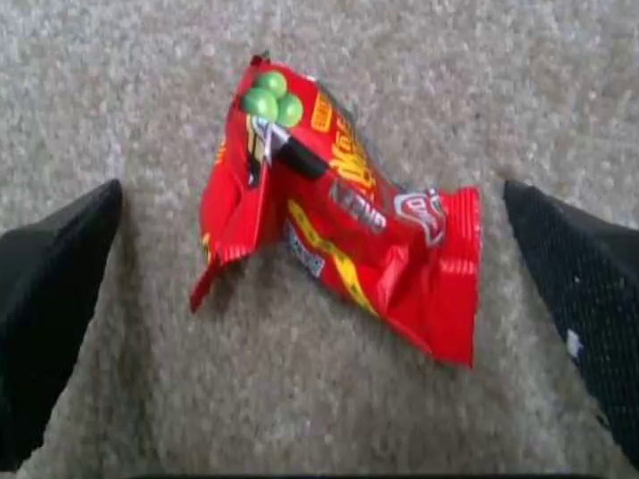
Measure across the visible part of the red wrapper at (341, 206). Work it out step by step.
True size ≈ 7.0 cm
Edge pixels: (210, 180), (479, 234)
Apparent size = √((479 - 210)² + (234 - 180)²) = 274 px
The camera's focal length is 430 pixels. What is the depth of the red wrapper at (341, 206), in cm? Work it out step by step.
Distance = focal length × true size / apparent size = 430 × 7.0 / 274 = 11.0 cm
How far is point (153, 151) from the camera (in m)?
0.134
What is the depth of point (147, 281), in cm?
12.4
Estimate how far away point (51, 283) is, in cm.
8.5
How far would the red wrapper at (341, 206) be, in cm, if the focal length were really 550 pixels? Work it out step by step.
Distance = focal length × true size / apparent size = 550 × 7.0 / 274 = 14.1 cm
